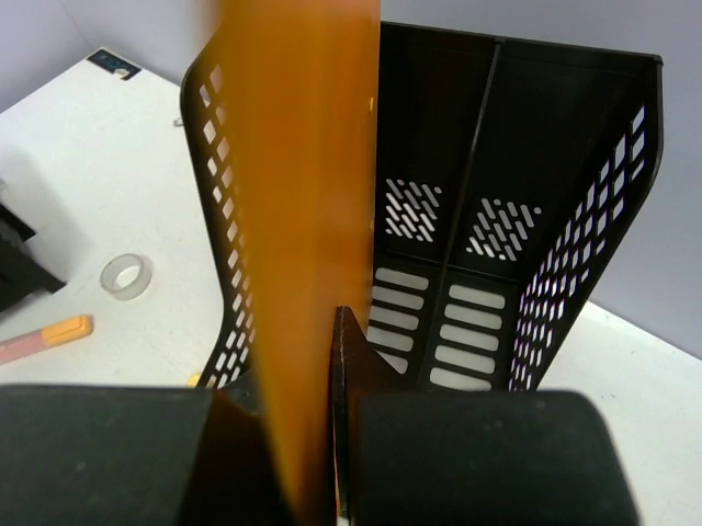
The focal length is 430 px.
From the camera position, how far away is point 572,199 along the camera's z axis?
1.030 ft

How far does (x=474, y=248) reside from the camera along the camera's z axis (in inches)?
16.49

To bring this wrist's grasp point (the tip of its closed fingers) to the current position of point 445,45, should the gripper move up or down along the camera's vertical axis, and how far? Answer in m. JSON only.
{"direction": "up", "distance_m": 0.147}

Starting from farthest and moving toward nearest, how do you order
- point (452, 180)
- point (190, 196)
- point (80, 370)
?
point (190, 196), point (80, 370), point (452, 180)

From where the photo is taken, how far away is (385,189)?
15.00 inches

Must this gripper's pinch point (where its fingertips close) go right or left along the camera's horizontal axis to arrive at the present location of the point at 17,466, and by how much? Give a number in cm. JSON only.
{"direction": "left", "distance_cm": 1.8}

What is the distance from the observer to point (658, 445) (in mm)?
376

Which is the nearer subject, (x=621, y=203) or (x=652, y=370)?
(x=621, y=203)

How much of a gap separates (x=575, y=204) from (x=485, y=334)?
6.78 inches

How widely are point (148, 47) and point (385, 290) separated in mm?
536

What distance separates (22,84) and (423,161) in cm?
72.4

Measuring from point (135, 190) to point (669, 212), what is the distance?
1.920 feet

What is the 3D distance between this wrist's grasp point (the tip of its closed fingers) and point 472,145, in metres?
0.192

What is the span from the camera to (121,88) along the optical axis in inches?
26.56

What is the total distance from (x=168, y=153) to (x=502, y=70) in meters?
0.487

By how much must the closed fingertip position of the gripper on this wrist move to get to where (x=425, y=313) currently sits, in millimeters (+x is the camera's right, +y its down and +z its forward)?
(83, 30, 300)

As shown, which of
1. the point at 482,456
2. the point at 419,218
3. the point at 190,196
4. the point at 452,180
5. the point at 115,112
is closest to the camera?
the point at 482,456

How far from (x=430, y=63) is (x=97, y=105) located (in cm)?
60.6

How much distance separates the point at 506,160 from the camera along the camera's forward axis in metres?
0.310

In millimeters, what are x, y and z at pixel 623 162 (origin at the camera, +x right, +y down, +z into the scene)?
(149, -59, 233)

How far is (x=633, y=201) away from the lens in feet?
0.678

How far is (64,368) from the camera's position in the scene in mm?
446

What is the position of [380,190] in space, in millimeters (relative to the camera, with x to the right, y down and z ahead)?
(26, -71, 385)

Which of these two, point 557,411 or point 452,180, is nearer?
point 557,411

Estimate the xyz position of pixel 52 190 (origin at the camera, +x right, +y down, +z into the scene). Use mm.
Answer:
(-405, -107, 575)

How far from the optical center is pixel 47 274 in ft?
1.545

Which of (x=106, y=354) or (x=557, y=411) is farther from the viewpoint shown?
(x=106, y=354)
